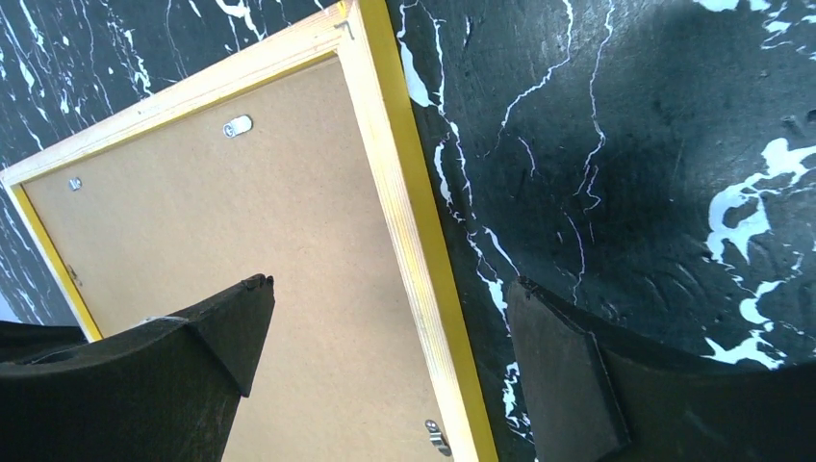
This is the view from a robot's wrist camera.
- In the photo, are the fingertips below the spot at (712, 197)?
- Yes.
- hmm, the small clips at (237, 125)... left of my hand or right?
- Left for the small clips at (237, 125).
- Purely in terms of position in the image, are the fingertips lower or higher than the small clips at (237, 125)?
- The fingertips are lower in the image.
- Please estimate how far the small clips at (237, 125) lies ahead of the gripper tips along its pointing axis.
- Close to 3.9 in.
